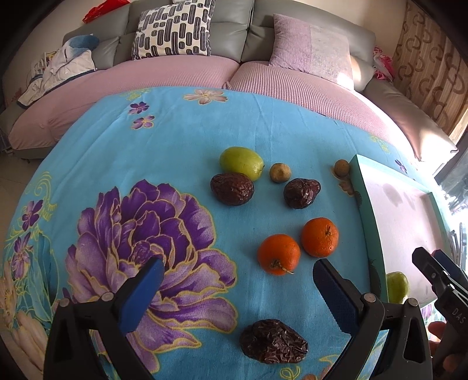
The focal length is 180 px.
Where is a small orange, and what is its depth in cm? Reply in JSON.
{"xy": [278, 253], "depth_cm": 13.3}
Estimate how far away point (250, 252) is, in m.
0.157
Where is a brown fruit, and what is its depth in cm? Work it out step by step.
Pixel: (233, 189)
Endpoints: (212, 190), (253, 188)
Apparent size = sqrt((253 - 212)**2 + (190 - 188)**2) = 41 px
True size ~ 4.1 cm
Distance = focal length * true size / apparent size = 180 * 4.1 / 41 = 18.0 cm
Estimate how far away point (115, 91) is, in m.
0.358
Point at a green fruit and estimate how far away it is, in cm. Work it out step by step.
Pixel: (236, 158)
Endpoints: (220, 155), (263, 169)
Apparent size = sqrt((263 - 220)**2 + (169 - 155)**2) = 45 px
True size ~ 4.9 cm
Distance = focal length * true size / apparent size = 180 * 4.9 / 45 = 19.6 cm
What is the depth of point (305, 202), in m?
0.173
